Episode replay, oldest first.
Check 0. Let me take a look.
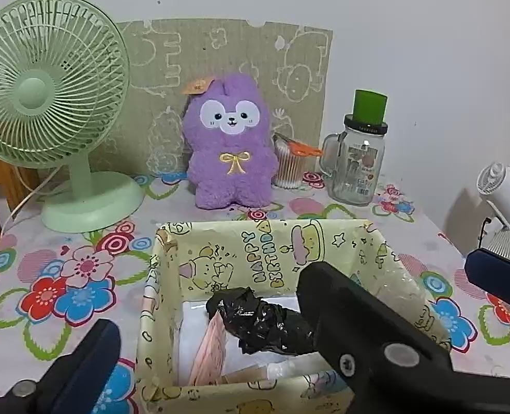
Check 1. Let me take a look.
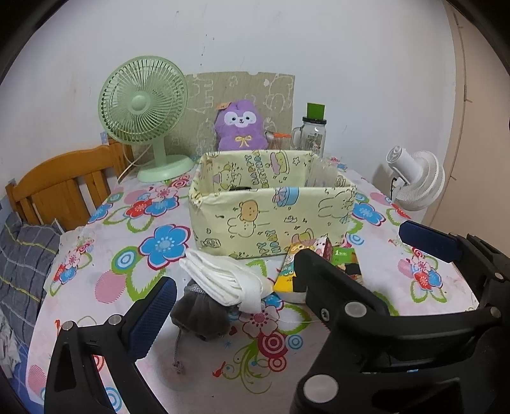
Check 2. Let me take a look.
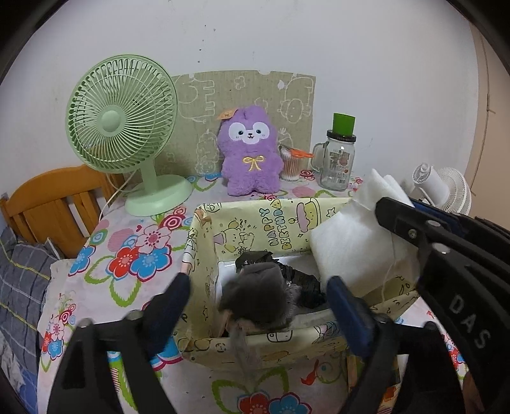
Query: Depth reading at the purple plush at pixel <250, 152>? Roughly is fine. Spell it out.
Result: thirty-nine centimetres
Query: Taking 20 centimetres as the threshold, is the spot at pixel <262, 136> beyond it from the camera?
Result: yes
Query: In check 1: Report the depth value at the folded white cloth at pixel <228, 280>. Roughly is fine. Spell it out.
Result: fifteen centimetres
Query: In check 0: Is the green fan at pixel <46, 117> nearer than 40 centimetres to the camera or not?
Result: yes
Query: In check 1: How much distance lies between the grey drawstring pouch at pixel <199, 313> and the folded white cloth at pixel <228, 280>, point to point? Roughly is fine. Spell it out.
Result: four centimetres
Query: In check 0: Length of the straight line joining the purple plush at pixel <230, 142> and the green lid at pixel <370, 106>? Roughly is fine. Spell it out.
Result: twenty-two centimetres
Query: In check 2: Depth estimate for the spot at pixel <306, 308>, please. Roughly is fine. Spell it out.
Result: twenty centimetres
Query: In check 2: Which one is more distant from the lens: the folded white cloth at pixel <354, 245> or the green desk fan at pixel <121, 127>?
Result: the green desk fan
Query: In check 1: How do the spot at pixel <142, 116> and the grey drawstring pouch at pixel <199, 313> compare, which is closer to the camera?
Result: the grey drawstring pouch at pixel <199, 313>
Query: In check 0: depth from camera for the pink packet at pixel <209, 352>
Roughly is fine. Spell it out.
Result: twenty-one centimetres
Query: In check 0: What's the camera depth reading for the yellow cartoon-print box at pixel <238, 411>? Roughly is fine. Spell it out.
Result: fourteen centimetres
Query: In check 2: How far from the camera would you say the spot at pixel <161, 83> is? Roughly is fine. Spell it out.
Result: twenty-two centimetres
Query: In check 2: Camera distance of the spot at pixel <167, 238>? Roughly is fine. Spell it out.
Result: thirty-one centimetres
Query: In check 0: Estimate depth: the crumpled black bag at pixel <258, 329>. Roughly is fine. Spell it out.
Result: twenty-five centimetres
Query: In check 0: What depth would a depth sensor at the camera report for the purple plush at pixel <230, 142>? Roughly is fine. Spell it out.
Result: forty-six centimetres
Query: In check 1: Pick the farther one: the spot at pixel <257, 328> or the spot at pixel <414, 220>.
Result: the spot at pixel <414, 220>
